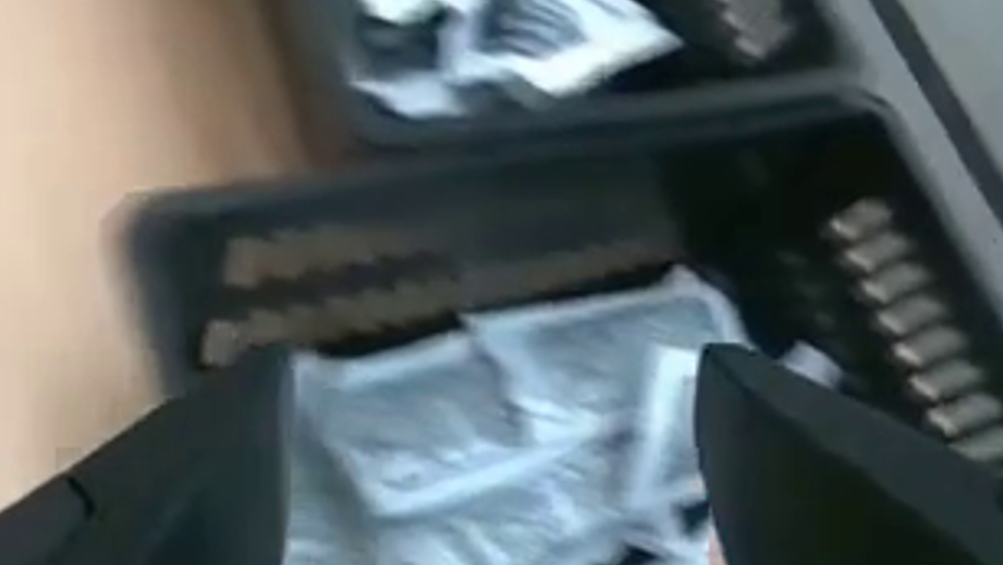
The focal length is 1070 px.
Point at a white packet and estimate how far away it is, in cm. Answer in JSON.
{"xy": [573, 347], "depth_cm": 21.0}
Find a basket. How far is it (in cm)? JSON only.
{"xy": [341, 262], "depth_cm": 17.4}
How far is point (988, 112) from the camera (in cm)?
162.5
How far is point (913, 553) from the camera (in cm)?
7.0
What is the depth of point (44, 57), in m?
0.210
